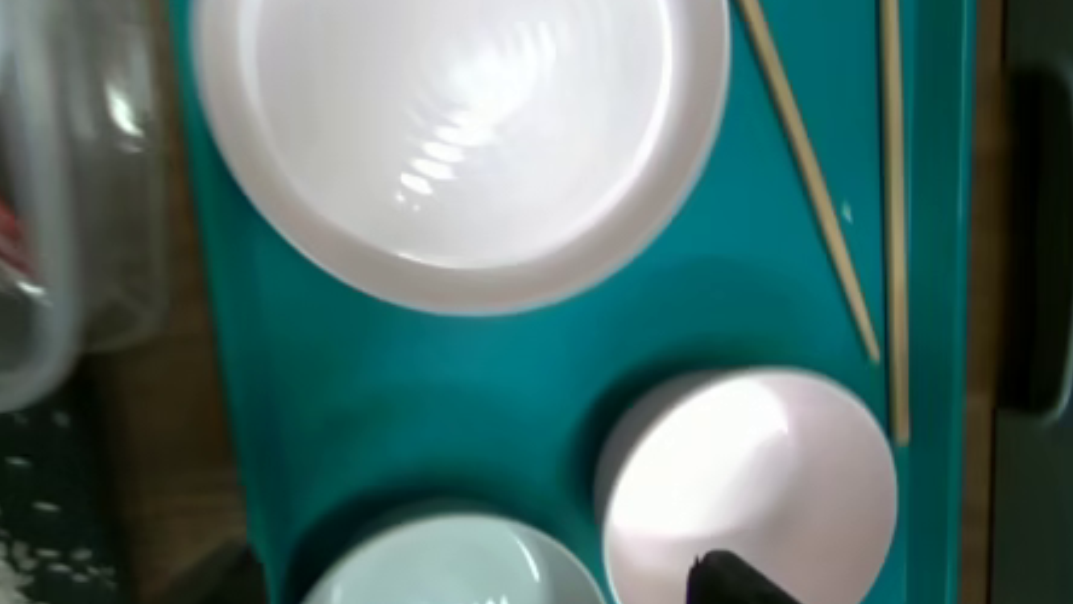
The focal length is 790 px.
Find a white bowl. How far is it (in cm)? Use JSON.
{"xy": [745, 469], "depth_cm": 33.9}
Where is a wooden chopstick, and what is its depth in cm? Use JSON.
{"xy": [820, 182], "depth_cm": 32.0}
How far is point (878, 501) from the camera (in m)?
0.33
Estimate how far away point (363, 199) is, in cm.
28.8
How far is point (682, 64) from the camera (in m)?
0.29
